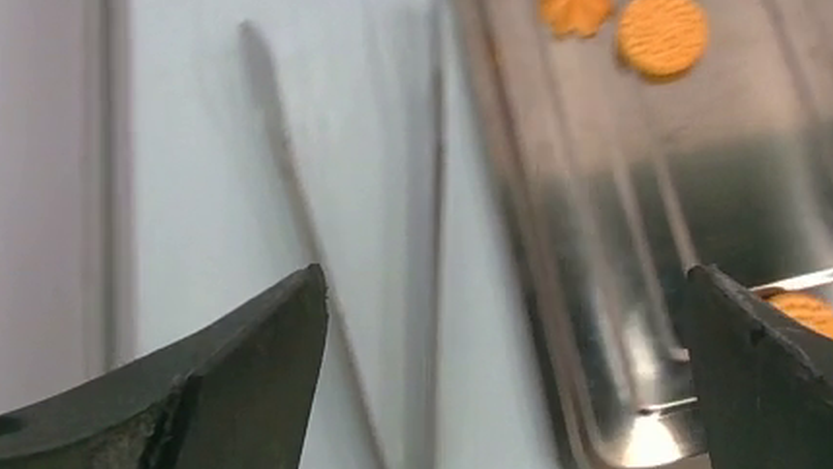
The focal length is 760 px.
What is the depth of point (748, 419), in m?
0.112
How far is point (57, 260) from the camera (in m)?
0.403
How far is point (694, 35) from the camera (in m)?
0.402
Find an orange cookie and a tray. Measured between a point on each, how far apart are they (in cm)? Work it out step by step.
Orange cookie: pixel (663, 30), depth ≈ 40.4 cm
Tray: pixel (830, 159), depth ≈ 38.9 cm
Difference in the image plane ≈ 10.9 cm
Depth difference = 40.4 - 38.9 = 1.5 cm
Distance = √(difference in the image plane² + depth difference²) = √(10.9² + 1.5²) = 11.0 cm
